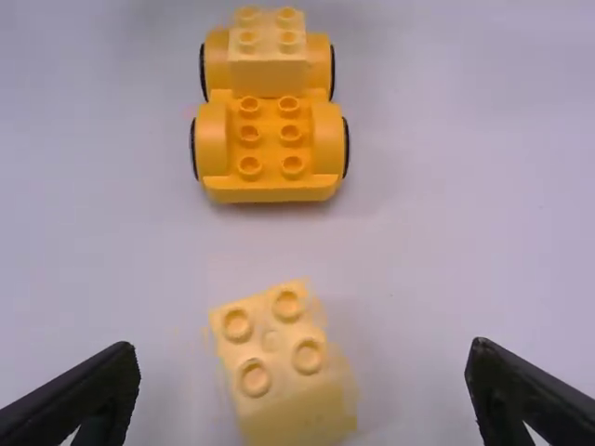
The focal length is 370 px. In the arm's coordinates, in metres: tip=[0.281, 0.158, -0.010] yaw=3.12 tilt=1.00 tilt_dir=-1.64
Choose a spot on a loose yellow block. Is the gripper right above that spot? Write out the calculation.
Loose yellow block: at (288, 377)
Going straight down, the gripper lands at: (300, 364)
Error right in the image ≈ -0.003 m
Error up in the image ≈ -0.003 m
Image right, in the arm's axes = (cos(yaw), sin(yaw)) = (cos(3.12), sin(3.12)) = (-1.000, 0.022)
Image up, in the arm's axes = (-sin(yaw), cos(yaw)) = (-0.022, -1.000)
Move = error right × image right + error up × image up = -0.003 × (-1.000, 0.022) + (-0.003) × (-0.022, -1.000) = (0.003, 0.003) m
Goal = tip + move = (0.281, 0.158) + (0.003, 0.003) = (0.284, 0.161) m
Length of the move = √(0.003² + 0.003²) = 0.004 m
Lined up (within 0.02 m)? 0.004 < 0.02, so yes
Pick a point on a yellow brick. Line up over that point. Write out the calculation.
Yellow brick: at (268, 64)
Going straight down, the gripper lands at: (300, 364)
Error right in the image ≈ -0.012 m
Error up in the image ≈ 0.111 m
Image right, in the arm's axes = (cos(yaw), sin(yaw)) = (cos(3.12), sin(3.12)) = (-1.000, 0.022)
Image up, in the arm's axes = (-sin(yaw), cos(yaw)) = (-0.022, -1.000)
Move = error right × image right + error up × image up = -0.012 × (-1.000, 0.022) + 0.111 × (-0.022, -1.000) = (0.010, -0.111) m
Goal = tip + move = (0.281, 0.158) + (0.010, -0.111) = (0.291, 0.047) m
Length of the move = √(0.010² + (-0.111)²) = 0.111 m
Lined up before moving (within 0.02 m)? 0.111 ≥ 0.02, so no
